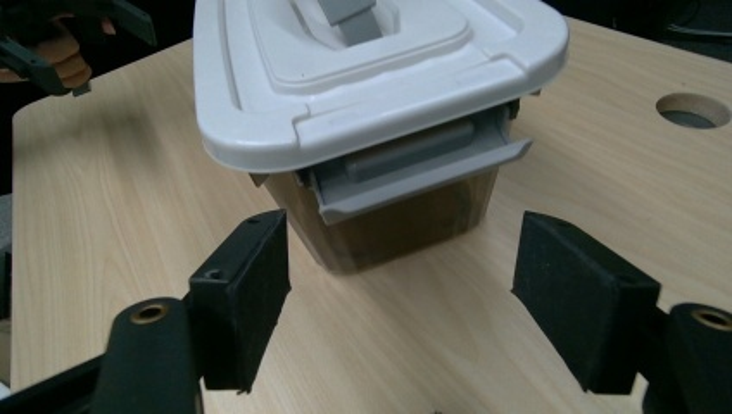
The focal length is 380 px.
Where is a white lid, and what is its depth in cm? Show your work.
Position in the image: (437, 66)
Edge pixels: (195, 86), (541, 86)
Span in pixels = 541 − 195 = 346 px
True span ≈ 15.2 cm
Distance from the camera = focal length × true span ÷ span in pixels = 380 × 15.2 ÷ 346 = 16.7 cm
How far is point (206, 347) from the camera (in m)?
0.070
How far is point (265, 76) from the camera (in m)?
0.182
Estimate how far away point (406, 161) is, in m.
0.154
